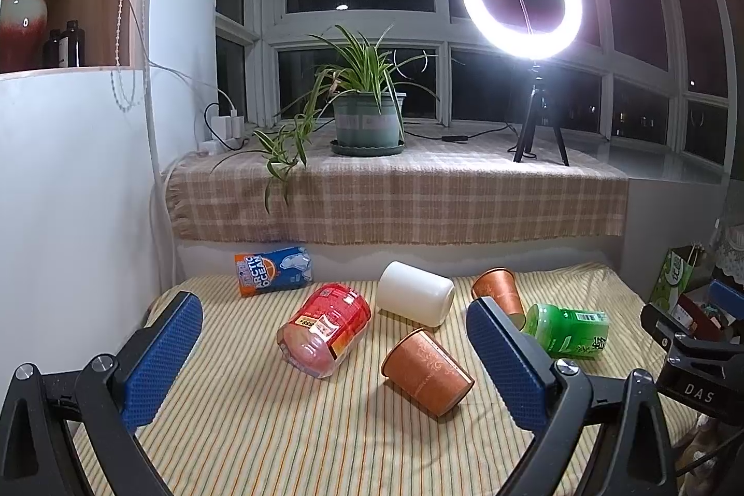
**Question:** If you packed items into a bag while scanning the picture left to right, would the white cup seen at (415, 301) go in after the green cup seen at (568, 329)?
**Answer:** No

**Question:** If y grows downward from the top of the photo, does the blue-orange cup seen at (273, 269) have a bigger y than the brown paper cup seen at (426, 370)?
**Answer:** No

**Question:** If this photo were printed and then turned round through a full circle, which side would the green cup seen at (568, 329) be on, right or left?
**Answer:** Right

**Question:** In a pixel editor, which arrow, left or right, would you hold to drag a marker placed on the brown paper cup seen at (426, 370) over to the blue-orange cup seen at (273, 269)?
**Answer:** Left

